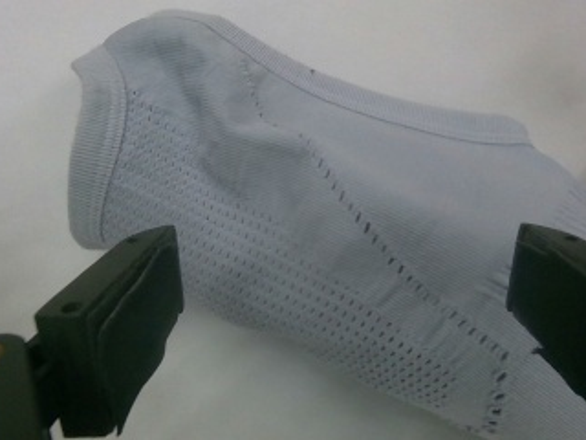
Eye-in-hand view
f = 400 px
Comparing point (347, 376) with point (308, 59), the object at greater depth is point (308, 59).
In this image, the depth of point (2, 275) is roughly 16.8 centimetres.
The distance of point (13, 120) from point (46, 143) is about 2.0 centimetres.
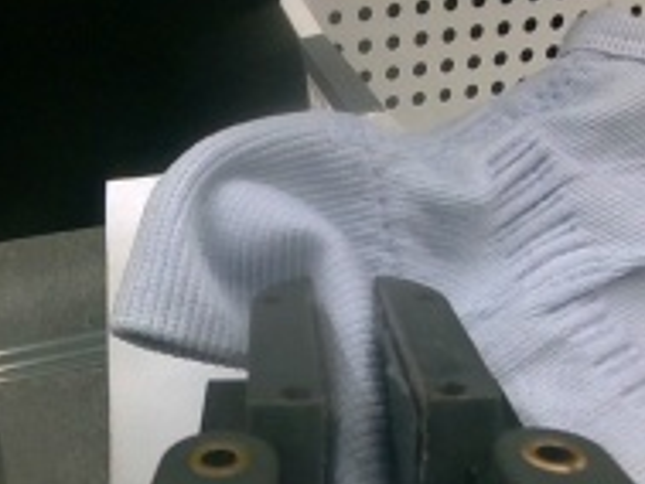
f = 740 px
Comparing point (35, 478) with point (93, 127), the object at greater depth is point (93, 127).
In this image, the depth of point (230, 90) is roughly 125.7 centimetres.
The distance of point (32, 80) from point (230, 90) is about 31.6 centimetres.
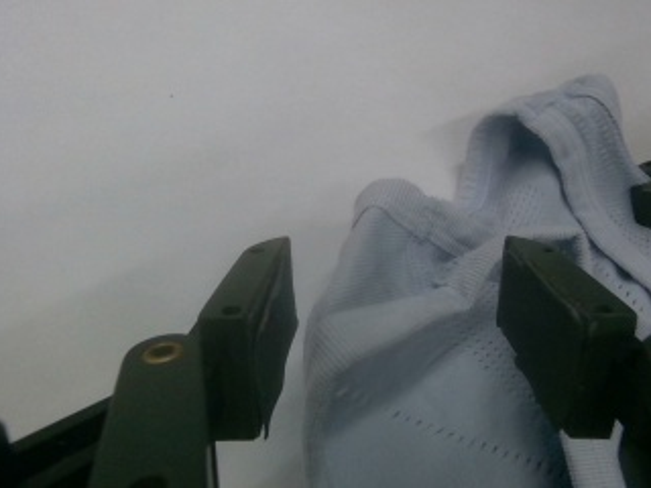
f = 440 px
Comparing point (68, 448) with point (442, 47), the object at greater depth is point (442, 47).
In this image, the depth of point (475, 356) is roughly 15.2 centimetres.
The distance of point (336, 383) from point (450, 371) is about 5.1 centimetres.
